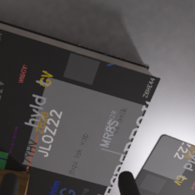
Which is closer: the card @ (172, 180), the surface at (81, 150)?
the surface at (81, 150)
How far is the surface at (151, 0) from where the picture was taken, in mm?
183 mm
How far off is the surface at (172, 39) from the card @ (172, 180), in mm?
119 mm
